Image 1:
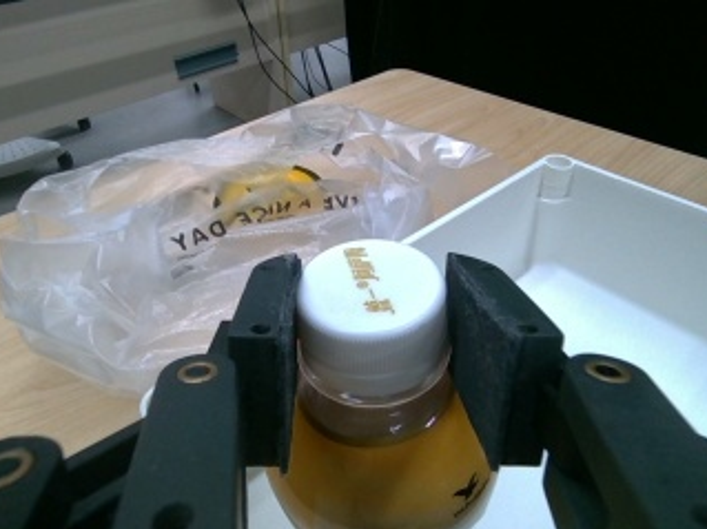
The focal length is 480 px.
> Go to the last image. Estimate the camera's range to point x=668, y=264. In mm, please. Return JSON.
{"estimate_mm": 298}
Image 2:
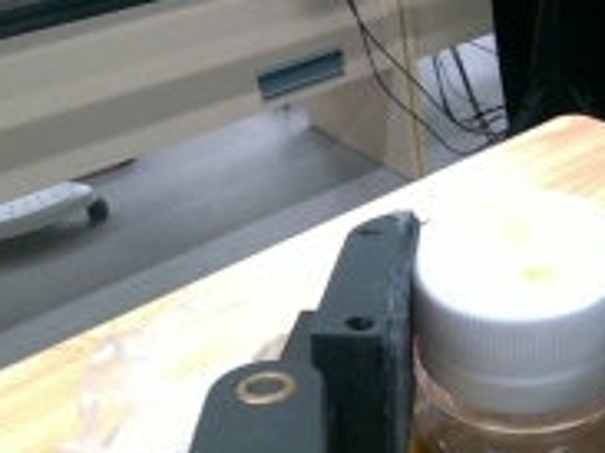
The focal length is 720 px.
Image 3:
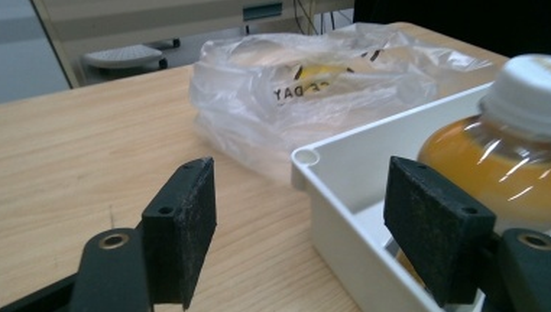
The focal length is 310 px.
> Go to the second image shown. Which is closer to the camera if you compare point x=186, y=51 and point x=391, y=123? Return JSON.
{"estimate": "point x=186, y=51"}
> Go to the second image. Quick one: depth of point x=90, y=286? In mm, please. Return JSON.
{"estimate_mm": 1757}
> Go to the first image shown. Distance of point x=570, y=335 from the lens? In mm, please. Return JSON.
{"estimate_mm": 304}
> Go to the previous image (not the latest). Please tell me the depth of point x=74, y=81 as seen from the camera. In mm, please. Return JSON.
{"estimate_mm": 1422}
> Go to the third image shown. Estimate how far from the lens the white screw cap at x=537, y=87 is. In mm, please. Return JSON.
{"estimate_mm": 103}
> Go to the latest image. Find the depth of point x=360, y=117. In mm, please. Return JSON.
{"estimate_mm": 242}
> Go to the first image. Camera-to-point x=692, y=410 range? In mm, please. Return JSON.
{"estimate_mm": 264}
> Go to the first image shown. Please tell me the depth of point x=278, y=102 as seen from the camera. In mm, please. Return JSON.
{"estimate_mm": 1733}
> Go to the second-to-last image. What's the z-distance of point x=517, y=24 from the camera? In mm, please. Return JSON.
{"estimate_mm": 1544}
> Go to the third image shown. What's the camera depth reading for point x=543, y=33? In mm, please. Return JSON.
{"estimate_mm": 1142}
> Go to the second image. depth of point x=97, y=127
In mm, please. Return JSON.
{"estimate_mm": 1474}
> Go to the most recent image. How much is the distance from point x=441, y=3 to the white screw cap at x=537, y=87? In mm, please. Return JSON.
{"estimate_mm": 1617}
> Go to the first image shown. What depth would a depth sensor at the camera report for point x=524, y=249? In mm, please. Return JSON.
{"estimate_mm": 340}
